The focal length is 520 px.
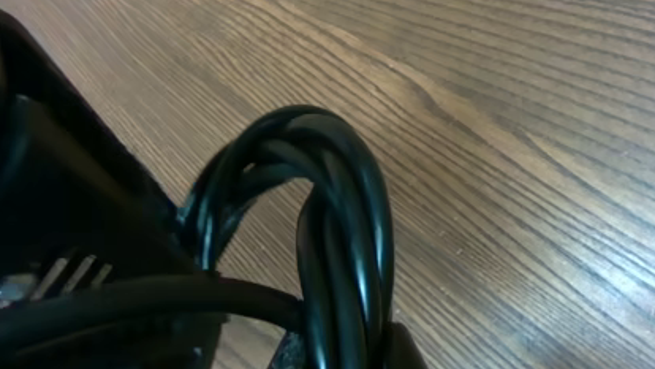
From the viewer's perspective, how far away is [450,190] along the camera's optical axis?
261mm

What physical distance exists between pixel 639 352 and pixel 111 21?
472 millimetres

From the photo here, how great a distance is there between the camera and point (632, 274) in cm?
20.9

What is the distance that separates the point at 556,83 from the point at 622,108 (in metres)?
0.03

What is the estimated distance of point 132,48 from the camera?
0.44 metres

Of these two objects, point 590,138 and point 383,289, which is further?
point 590,138

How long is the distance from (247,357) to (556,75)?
225 mm

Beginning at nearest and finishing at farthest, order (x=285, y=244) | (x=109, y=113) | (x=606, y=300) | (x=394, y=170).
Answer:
(x=606, y=300) < (x=394, y=170) < (x=285, y=244) < (x=109, y=113)

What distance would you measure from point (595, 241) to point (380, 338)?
0.561 ft

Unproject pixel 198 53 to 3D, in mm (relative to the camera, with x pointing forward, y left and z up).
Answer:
(394, 97, 100)

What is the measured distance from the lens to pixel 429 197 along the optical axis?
10.46 inches

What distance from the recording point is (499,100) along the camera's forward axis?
25.9 centimetres

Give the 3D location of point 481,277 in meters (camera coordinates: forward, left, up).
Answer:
(0.241, -0.073, -0.044)

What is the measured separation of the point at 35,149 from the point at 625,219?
0.22 metres

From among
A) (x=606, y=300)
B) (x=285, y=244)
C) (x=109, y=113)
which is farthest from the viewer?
(x=109, y=113)

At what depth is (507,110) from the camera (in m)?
0.26

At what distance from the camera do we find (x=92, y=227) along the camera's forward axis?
9.7cm

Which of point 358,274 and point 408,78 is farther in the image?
point 408,78

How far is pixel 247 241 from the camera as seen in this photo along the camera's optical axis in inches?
12.59

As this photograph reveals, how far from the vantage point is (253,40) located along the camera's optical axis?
36.6cm

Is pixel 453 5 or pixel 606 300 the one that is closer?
pixel 606 300

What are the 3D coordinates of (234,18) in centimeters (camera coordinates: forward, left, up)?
(38.4, 6.9, 12.4)

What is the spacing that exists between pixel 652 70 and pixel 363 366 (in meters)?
0.22
